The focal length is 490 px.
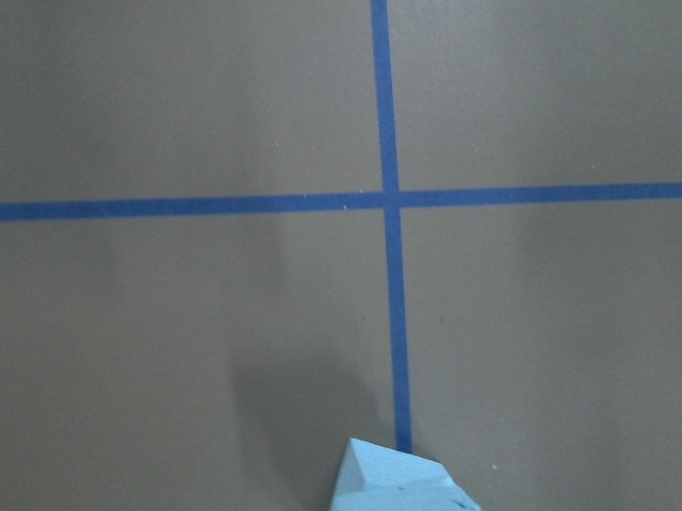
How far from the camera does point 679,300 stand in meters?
0.320

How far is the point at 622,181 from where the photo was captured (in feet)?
1.030

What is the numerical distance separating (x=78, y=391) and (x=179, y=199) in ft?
0.400

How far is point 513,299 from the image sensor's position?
0.306m

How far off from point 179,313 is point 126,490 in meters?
0.105

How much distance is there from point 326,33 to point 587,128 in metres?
0.172

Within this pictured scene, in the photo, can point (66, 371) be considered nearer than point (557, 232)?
Yes

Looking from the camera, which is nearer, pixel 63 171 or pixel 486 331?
pixel 63 171

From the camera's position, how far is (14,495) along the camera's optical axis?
0.900 ft

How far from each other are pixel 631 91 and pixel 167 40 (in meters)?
0.285

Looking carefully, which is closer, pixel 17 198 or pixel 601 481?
pixel 17 198

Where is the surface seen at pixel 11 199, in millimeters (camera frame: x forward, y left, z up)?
(272, 182, 32)

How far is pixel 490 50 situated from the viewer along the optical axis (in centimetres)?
30.2

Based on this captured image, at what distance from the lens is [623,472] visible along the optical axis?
0.317m

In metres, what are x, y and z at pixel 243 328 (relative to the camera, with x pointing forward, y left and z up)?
(0.288, 0.057, -0.041)

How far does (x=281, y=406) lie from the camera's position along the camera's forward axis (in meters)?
0.291

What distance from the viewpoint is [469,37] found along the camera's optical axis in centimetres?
30.0

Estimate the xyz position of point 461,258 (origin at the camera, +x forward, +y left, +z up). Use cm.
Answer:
(30.2, -7.4, 0.0)

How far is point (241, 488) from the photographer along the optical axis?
11.38 inches

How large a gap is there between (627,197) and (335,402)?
22.5cm

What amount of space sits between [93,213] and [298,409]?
0.162 m
